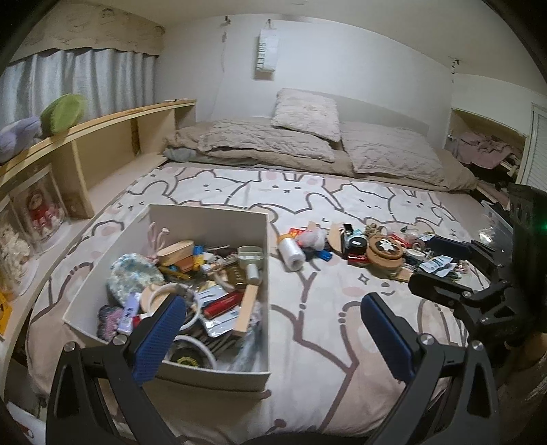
Say the depth of the surface at (344, 170). I need it in meters.
0.973m
Does the surface at (223, 367) fall at a range of less than 0.46m from the camera?
yes
Compute the depth difference, the surface at (222, 126) minus the surface at (311, 212). I need it in meters.
0.262m
camera to the surface at (176, 383) distance pls
I need it in meters.
0.190m
At what distance from the camera does the surface at (333, 72) appear, in meters?
1.010m
Quick check: how far is the surface at (381, 159) from the surface at (333, 72), in meters?
0.674m
